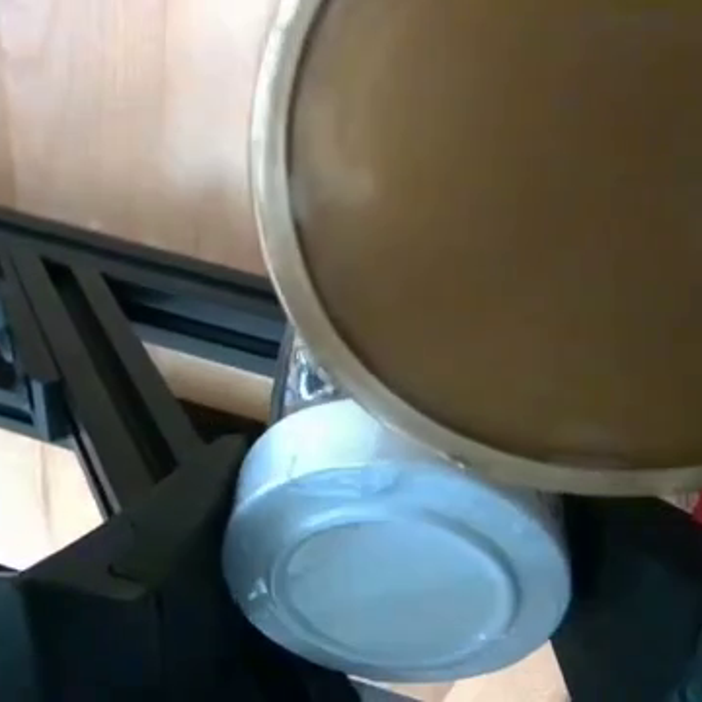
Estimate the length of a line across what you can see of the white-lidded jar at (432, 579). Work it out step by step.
True size ≈ 4.4 cm
Endpoints: (238, 486), (551, 636)
Size in the image = sqrt((551 - 238)^2 + (636 - 486)^2) = 347 px
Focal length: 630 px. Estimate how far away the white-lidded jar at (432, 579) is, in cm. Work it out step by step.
Distance = focal length * true size / size in the image = 630 * 4.4 / 347 = 8.0 cm
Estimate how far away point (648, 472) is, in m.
0.065
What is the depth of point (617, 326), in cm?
5.8
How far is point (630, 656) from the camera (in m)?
0.070
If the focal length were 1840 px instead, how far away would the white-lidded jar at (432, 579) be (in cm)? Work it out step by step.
Distance = focal length * true size / size in the image = 1840 * 4.4 / 347 = 23.3 cm
